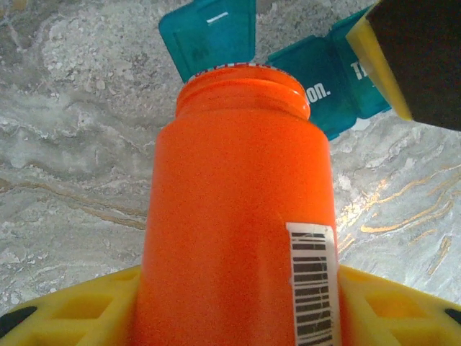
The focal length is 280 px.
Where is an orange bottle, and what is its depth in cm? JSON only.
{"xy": [231, 179], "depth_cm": 6.1}
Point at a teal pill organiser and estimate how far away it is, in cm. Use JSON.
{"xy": [318, 76], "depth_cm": 11.1}
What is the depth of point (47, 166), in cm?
12.8
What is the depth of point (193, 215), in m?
0.06
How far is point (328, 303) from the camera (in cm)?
6.2
